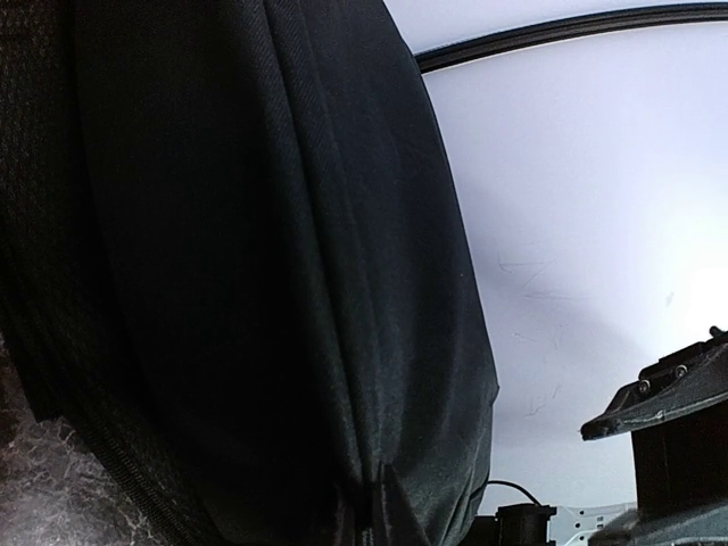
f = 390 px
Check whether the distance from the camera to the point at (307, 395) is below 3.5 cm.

no

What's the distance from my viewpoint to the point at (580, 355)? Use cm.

Its depth is about 59.3 cm.

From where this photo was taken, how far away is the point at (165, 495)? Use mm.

It's 112 mm away.

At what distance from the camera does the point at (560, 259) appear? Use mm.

The depth is 605 mm.

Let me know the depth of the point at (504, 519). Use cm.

Close to 41.8 cm.

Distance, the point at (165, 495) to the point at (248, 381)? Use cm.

Straight line: 7.2 cm.

